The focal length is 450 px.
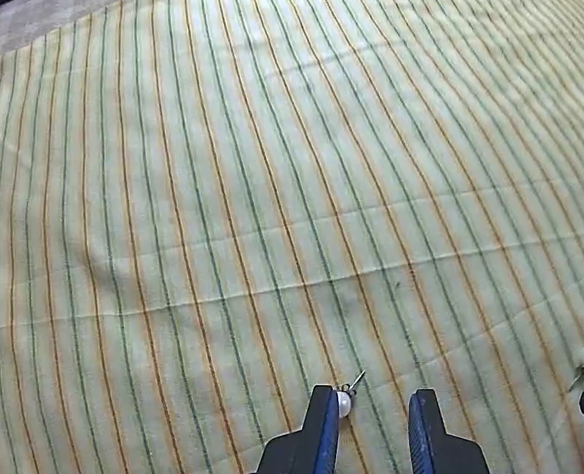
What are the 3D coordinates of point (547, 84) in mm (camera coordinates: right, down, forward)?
(129, -84, 198)

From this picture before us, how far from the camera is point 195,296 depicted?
0.15m

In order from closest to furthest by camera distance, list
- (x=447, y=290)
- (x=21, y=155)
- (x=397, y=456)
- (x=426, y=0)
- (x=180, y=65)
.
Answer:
(x=397, y=456), (x=447, y=290), (x=21, y=155), (x=180, y=65), (x=426, y=0)

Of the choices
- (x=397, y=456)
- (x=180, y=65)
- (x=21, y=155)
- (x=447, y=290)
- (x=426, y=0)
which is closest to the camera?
(x=397, y=456)

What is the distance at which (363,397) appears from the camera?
132 mm

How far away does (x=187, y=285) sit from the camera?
0.490 ft

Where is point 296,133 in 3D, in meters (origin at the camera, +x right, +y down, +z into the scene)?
(0.001, -0.042, 0.179)

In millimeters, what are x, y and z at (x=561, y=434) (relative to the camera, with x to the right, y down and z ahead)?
(91, 67, 123)

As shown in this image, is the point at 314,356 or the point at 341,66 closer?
the point at 314,356

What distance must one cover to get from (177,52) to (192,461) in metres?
0.18

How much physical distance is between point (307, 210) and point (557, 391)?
111 mm

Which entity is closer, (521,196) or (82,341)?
(82,341)

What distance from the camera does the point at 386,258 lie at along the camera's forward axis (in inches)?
6.00

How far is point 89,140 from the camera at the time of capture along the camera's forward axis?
17.9cm

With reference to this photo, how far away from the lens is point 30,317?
0.14 meters

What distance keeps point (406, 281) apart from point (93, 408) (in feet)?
0.38

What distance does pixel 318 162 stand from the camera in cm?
17.2

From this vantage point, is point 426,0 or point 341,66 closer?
point 341,66

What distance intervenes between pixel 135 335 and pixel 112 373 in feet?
0.05

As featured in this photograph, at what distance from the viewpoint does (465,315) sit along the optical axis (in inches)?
5.62

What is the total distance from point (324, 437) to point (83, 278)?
106mm

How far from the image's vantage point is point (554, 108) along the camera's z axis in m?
0.19

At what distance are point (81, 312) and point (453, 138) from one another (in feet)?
0.52
